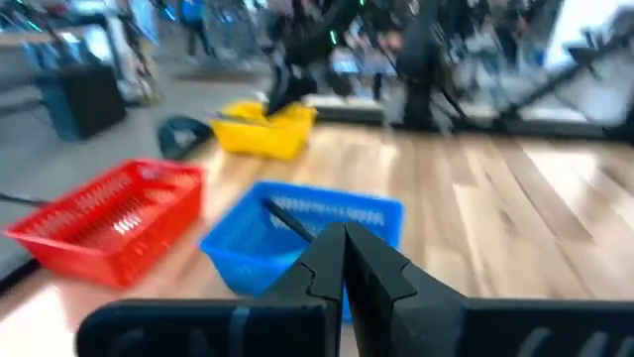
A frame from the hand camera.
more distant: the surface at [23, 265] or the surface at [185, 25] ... the surface at [185, 25]
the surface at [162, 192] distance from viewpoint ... 39cm
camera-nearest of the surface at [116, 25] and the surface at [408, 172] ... the surface at [408, 172]
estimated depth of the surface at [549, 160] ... 51cm
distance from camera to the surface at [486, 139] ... 58cm
